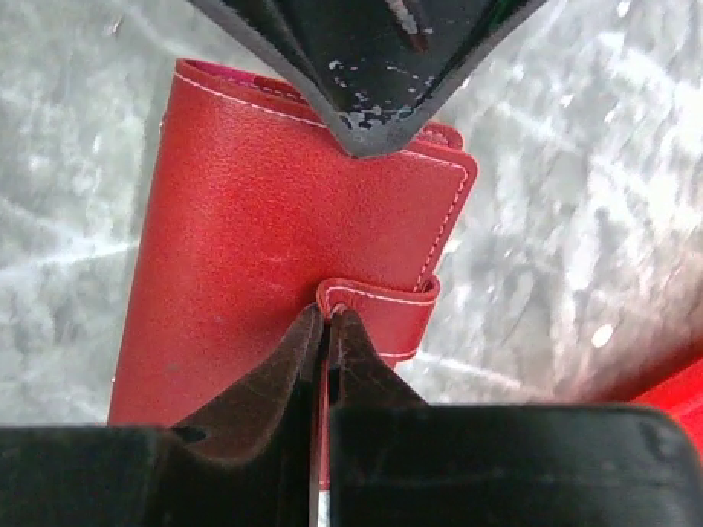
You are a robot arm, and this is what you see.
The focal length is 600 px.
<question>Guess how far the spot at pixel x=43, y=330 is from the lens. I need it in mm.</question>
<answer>165 mm</answer>
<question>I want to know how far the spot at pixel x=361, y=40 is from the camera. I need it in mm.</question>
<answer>98 mm</answer>
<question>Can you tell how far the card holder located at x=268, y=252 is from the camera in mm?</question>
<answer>143 mm</answer>
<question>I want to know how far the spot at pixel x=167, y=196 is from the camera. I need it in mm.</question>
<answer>139 mm</answer>
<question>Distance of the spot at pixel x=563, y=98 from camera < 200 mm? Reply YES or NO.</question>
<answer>YES</answer>
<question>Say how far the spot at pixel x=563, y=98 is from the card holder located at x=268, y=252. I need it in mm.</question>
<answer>92 mm</answer>
